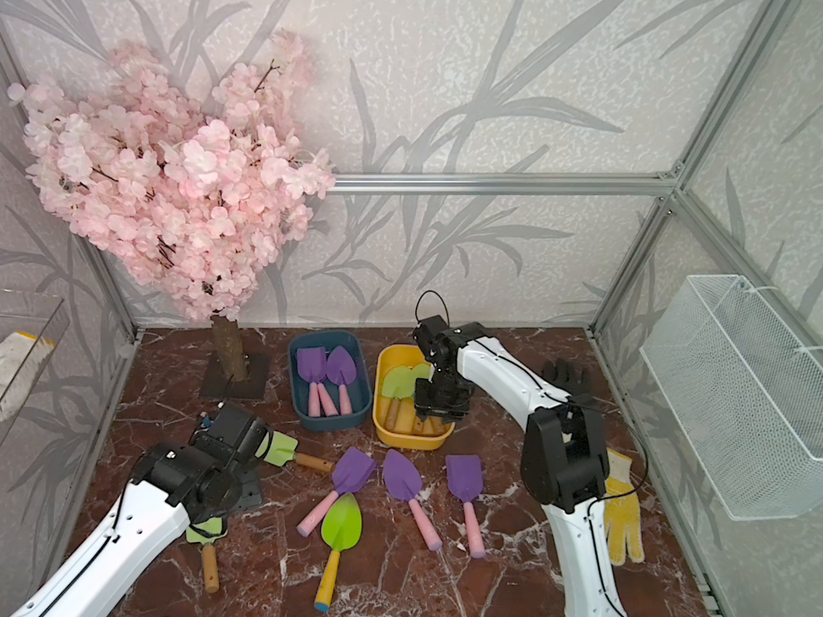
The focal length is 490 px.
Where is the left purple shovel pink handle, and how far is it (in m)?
(311, 362), 1.134 m
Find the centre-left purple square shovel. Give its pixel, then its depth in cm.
(316, 377), 111.6 cm
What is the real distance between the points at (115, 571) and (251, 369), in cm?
71.1
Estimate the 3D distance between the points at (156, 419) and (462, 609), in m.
0.714
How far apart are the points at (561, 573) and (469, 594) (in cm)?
21.1
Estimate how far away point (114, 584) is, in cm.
44.5
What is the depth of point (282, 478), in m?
0.971
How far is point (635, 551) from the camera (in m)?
0.876
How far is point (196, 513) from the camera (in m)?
0.520
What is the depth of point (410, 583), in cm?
84.6
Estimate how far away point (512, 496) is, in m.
0.947
